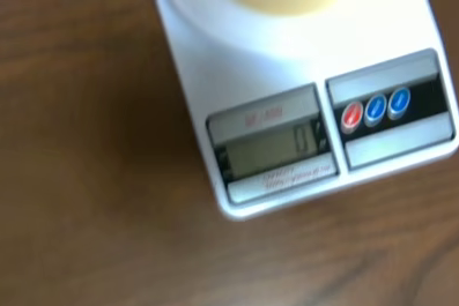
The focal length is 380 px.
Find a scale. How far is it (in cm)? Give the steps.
Pixel: (319, 90)
Endpoints: (190, 112), (441, 39)
Size in the image = √((441 - 190)² + (112 - 39)²) = 261 px
Actual size ≈ 15.2 cm
Depth = focal length · actual size / size in the image = 380 · 15.2 / 261 = 22.1 cm
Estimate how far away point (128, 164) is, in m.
0.239
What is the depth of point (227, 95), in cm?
21.7
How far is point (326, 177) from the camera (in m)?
0.222
